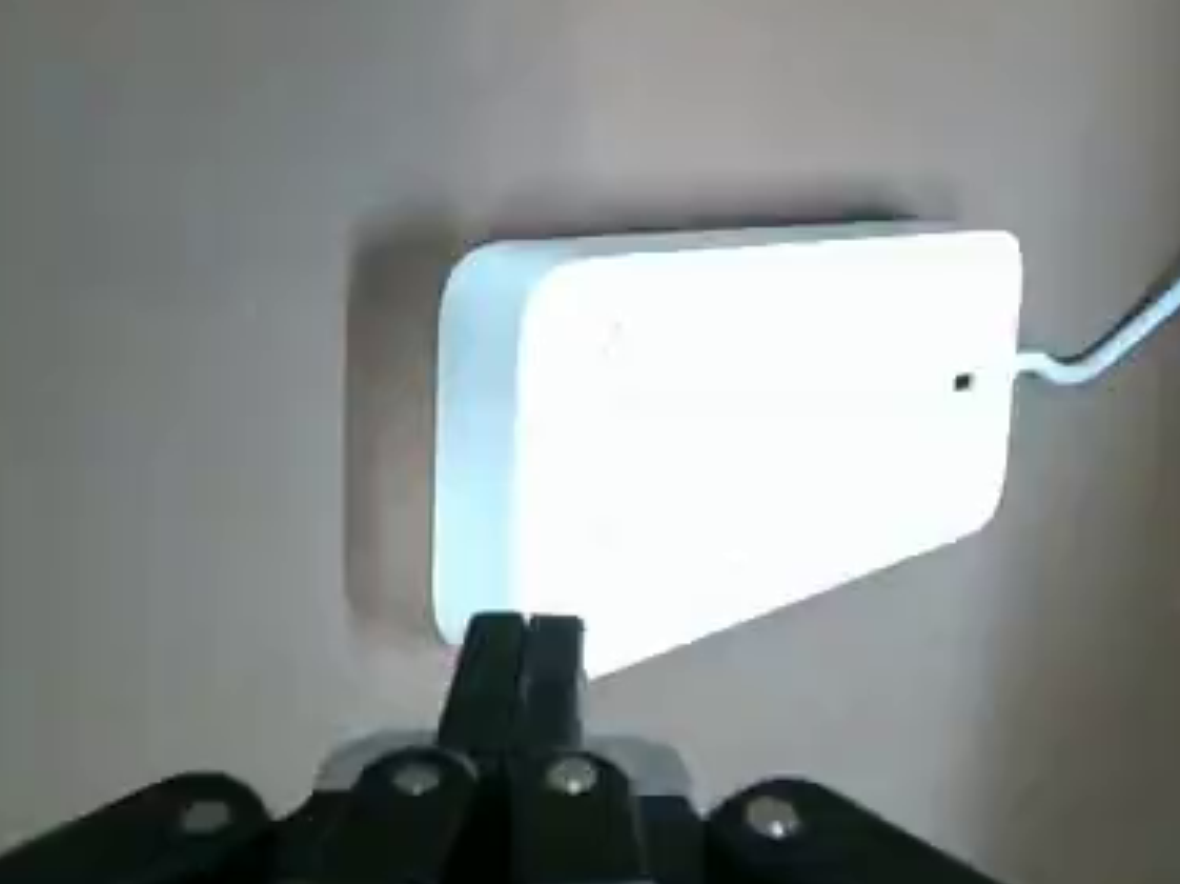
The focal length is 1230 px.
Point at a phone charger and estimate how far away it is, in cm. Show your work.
Location: (698, 430)
Edges: (718, 231), (735, 622)
Size in pixels = √((735 - 718)² + (622 - 231)²) = 391 px
Physical size ≈ 8.8 cm
Depth = focal length × physical size / size in pixels = 1230 × 8.8 / 391 = 27.7 cm
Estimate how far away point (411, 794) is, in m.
0.106
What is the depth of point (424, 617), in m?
0.251
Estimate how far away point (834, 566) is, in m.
0.301
